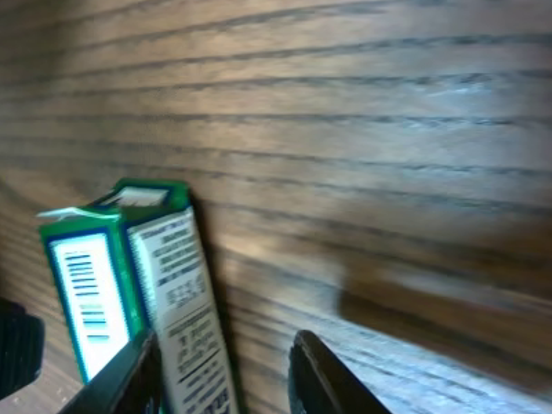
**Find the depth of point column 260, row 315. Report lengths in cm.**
The camera is 11.9cm from point column 260, row 315.

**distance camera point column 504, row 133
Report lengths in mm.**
Somewhere near 83mm.

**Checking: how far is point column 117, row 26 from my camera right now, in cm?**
It's roughly 11.6cm from the lens.

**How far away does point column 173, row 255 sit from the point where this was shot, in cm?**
10.7cm or so.

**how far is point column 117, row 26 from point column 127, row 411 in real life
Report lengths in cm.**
About 9.6cm apart.

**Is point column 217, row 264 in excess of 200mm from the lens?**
No

